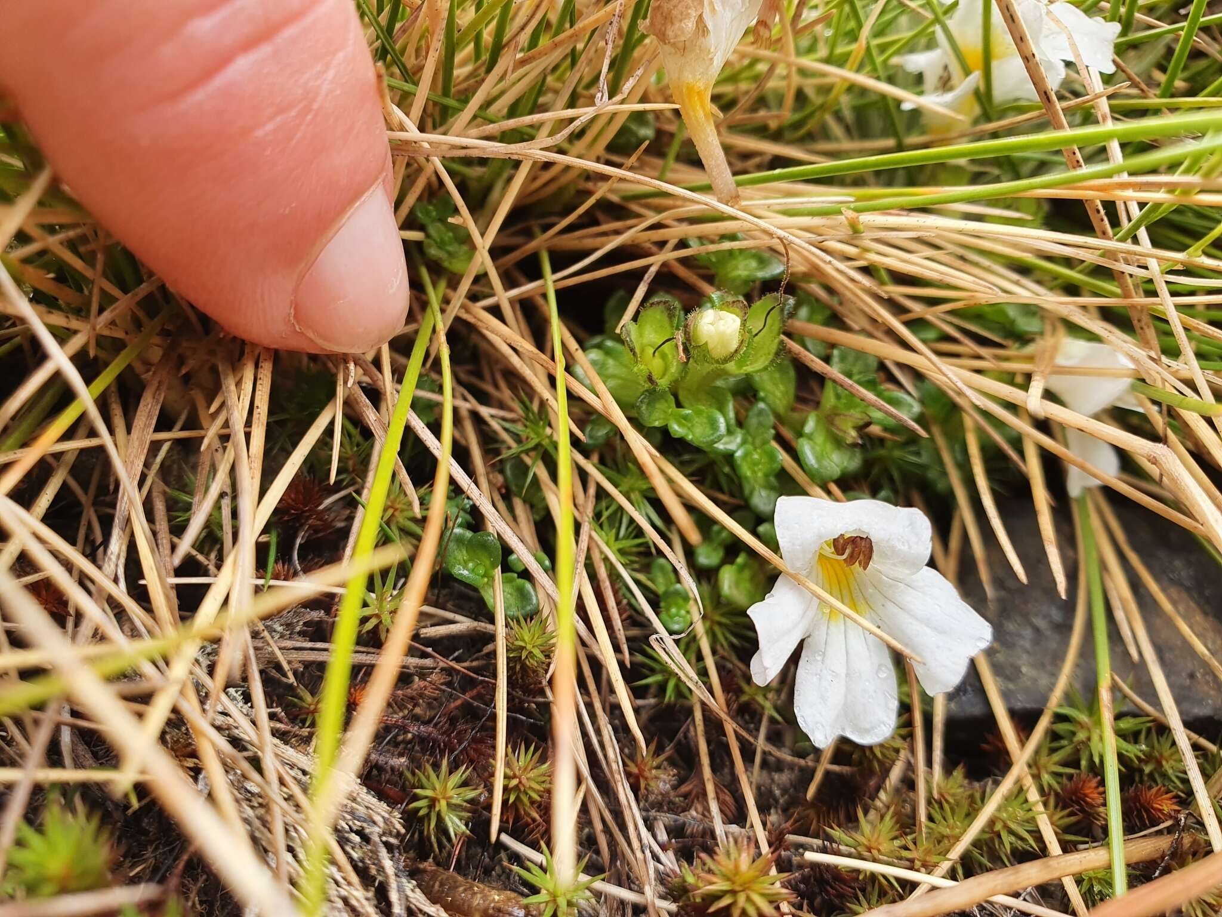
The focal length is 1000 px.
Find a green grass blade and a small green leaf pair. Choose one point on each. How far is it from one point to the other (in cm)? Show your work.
Green grass blade: at (1104, 701), depth ≈ 5.4 cm
Small green leaf pair: at (484, 568), depth ≈ 5.3 cm
Offset across the image ≈ 3.4 cm
Depth offset = 5.4 − 5.3 = 0.1 cm
Distance = √(offset across the image² + depth offset²) = √(3.4² + 0.1²) = 3.4 cm
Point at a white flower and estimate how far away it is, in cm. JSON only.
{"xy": [872, 590], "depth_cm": 5.6}
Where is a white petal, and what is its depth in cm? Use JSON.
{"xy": [852, 519], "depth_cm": 5.2}
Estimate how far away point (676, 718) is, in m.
0.054
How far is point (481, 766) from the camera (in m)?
0.048
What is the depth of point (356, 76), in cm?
4.5
